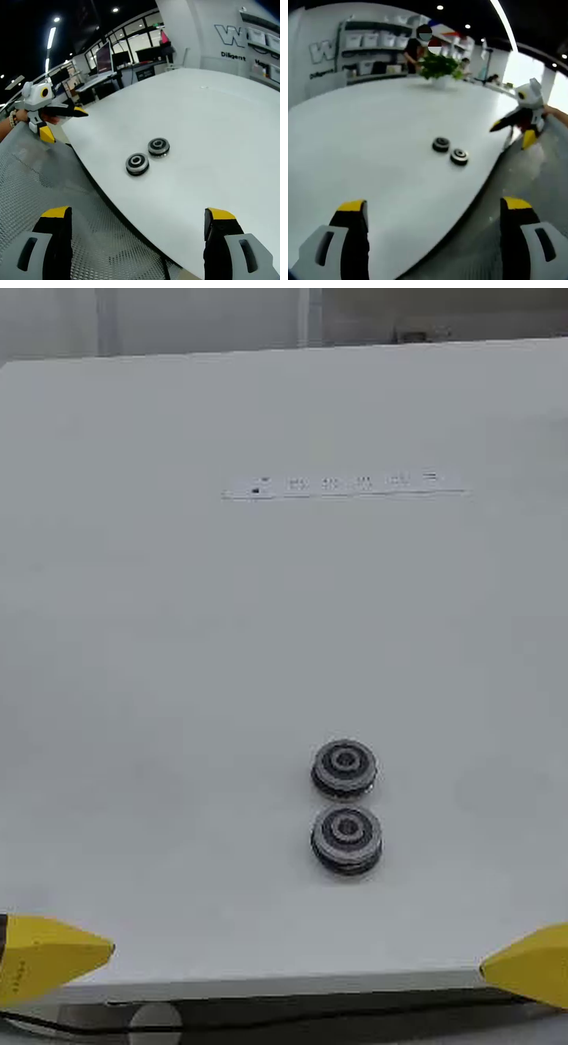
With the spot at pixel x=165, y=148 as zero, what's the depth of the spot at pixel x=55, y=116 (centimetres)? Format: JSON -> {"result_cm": 4.2}
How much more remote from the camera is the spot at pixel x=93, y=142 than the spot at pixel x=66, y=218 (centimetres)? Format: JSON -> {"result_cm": 30.1}
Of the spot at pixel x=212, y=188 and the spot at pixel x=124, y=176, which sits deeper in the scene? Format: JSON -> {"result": "spot at pixel x=124, y=176"}
